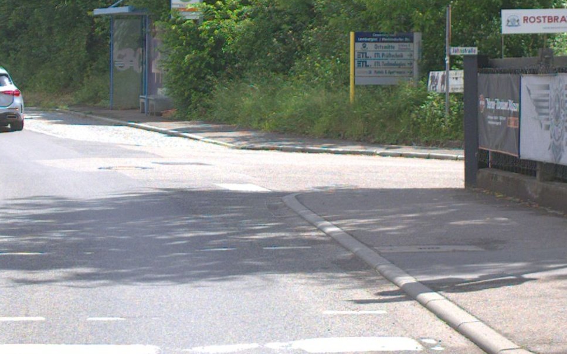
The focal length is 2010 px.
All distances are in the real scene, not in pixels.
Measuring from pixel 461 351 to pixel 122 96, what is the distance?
5259 centimetres

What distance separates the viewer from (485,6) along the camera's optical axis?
40599 mm

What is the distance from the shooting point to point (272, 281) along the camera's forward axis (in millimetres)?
13649

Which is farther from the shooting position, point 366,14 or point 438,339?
point 366,14

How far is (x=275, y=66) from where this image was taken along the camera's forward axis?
47.7 meters

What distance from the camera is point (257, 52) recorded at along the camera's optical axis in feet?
158

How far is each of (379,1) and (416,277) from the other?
2804 centimetres

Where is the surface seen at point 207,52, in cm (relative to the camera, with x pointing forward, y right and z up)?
(4978, -189, 307)

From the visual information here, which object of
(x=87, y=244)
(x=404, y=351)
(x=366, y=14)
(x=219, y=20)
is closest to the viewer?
(x=404, y=351)

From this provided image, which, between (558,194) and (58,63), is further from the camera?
(58,63)

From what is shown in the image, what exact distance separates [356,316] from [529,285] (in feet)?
4.57

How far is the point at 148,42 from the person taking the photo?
186 feet

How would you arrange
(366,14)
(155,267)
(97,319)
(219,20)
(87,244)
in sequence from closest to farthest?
1. (97,319)
2. (155,267)
3. (87,244)
4. (366,14)
5. (219,20)

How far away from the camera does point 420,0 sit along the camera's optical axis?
132 ft

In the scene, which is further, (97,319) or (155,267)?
(155,267)

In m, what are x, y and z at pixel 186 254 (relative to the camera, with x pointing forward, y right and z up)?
(15.54, -0.75, -0.60)

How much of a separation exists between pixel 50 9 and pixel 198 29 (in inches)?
789

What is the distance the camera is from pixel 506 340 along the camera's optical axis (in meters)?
10.5

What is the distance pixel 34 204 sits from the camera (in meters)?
21.6

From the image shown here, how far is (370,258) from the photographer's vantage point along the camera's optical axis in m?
14.9

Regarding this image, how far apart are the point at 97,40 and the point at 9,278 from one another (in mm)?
51964

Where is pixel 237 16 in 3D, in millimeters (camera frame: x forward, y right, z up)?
(49838, -1147, 3968)

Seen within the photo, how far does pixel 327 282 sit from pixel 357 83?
97.7ft
